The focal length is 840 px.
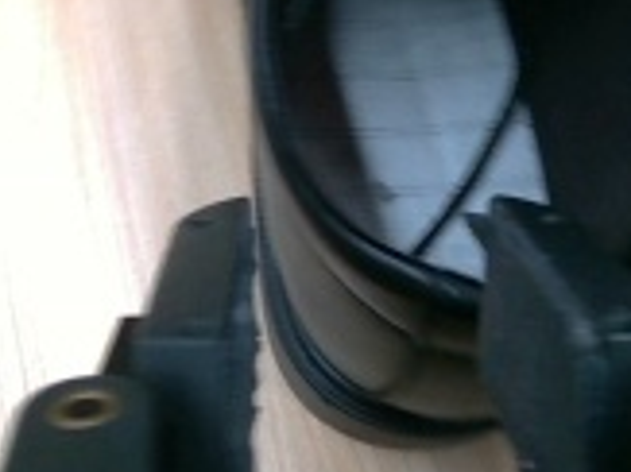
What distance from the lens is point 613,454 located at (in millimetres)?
74

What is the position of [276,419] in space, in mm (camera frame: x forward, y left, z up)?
(218, 10, -47)

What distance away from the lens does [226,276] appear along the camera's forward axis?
0.083 m

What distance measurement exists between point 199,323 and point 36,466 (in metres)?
0.018

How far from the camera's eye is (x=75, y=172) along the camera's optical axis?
22.9 centimetres

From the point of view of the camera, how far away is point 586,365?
0.236 feet

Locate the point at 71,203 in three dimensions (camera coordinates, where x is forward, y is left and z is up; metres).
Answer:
(0.227, 0.066, 0.009)

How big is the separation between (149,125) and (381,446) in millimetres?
107

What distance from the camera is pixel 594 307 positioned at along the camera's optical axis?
0.075m

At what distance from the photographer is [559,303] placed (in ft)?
0.255

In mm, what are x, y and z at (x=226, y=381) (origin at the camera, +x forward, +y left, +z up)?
(73, 8, -12)

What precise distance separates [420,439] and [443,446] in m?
0.011

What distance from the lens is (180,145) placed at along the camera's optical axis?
9.13 inches

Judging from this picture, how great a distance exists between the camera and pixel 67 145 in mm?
231

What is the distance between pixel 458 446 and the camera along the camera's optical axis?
0.715ft
